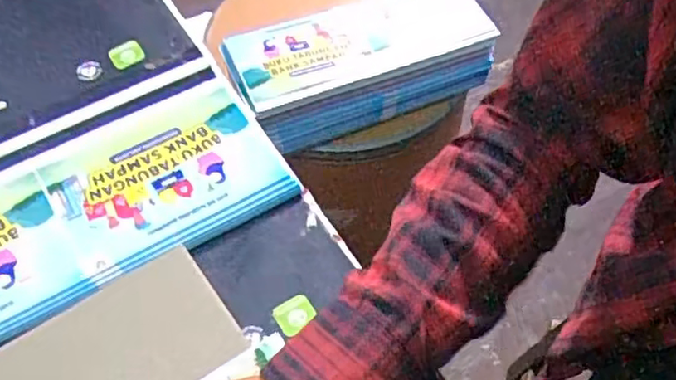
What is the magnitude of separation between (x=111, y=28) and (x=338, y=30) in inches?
11.05

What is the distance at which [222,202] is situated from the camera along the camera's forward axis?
462 mm

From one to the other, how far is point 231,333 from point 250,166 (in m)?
0.13

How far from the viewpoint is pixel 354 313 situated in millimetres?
330

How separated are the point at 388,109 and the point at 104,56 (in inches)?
13.46

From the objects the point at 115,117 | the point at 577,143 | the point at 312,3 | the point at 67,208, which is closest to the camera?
the point at 577,143

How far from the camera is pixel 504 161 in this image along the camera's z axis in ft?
1.20

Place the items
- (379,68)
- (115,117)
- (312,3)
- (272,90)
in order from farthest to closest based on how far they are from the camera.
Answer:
(312,3)
(379,68)
(272,90)
(115,117)

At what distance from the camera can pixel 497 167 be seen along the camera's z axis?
14.38 inches

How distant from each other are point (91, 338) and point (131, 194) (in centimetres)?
11.0

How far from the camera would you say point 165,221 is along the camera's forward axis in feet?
1.50

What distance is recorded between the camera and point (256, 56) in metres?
0.77

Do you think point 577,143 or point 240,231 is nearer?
point 577,143

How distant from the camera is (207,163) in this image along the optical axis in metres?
0.48

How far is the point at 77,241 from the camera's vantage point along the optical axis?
17.86 inches

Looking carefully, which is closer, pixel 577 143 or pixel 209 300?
pixel 577 143

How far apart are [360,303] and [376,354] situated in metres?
0.03

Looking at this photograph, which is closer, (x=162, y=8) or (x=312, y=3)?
(x=162, y=8)

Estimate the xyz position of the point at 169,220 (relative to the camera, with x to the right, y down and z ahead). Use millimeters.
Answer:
(-116, 23, 458)

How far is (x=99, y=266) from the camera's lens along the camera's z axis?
438mm

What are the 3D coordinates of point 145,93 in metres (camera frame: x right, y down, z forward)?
(-0.153, -0.076, 0.539)

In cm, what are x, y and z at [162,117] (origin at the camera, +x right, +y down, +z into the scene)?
(-13.3, -5.4, 51.0)

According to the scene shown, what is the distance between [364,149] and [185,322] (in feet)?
1.44
